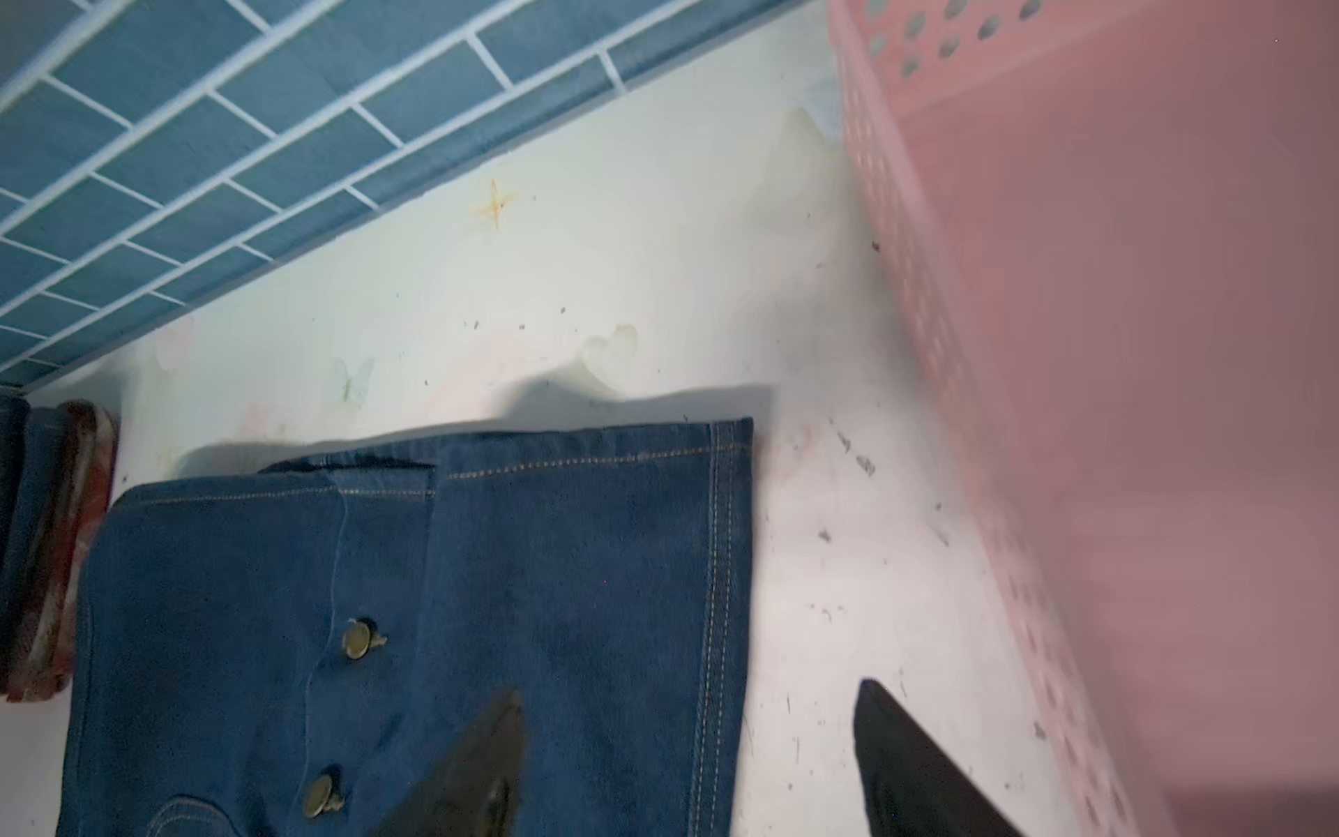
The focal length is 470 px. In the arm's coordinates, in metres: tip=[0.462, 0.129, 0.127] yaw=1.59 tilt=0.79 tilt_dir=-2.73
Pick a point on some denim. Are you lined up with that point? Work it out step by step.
Denim: at (546, 562)
Spot straight below the gripper: (775, 634)
Gap right in the picture ≈ -0.099 m
Gap up in the picture ≈ 0.028 m
Picture right, in the arm's axes = (cos(yaw), sin(yaw)) = (cos(1.59), sin(1.59)) = (-0.019, 1.000)
Picture up, in the arm's axes = (-sin(yaw), cos(yaw)) = (-1.000, -0.019)
Move = gap right × picture right + gap up × picture up = -0.099 × (-0.019, 1.000) + 0.028 × (-1.000, -0.019) = (-0.026, -0.100) m
New position = tip + move = (0.462, 0.129) + (-0.026, -0.100) = (0.436, 0.029) m
Length of the move = √((-0.026)² + (-0.100)²) = 0.103 m
Lined up (within 0.02 m)? 0.103 ≥ 0.02, so no
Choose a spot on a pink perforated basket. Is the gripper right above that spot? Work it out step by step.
Pink perforated basket: at (1095, 155)
Spot straight below the gripper: (775, 634)
Gap right in the picture ≈ 0.136 m
Gap up in the picture ≈ 0.170 m
Picture right, in the arm's axes = (cos(yaw), sin(yaw)) = (cos(1.59), sin(1.59)) = (-0.019, 1.000)
Picture up, in the arm's axes = (-sin(yaw), cos(yaw)) = (-1.000, -0.019)
Move = gap right × picture right + gap up × picture up = 0.136 × (-0.019, 1.000) + 0.170 × (-1.000, -0.019) = (-0.173, 0.133) m
New position = tip + move = (0.462, 0.129) + (-0.173, 0.133) = (0.289, 0.262) m
Length of the move = √((-0.173)² + 0.133²) = 0.218 m
Lined up (within 0.02 m)? 0.218 ≥ 0.02, so no
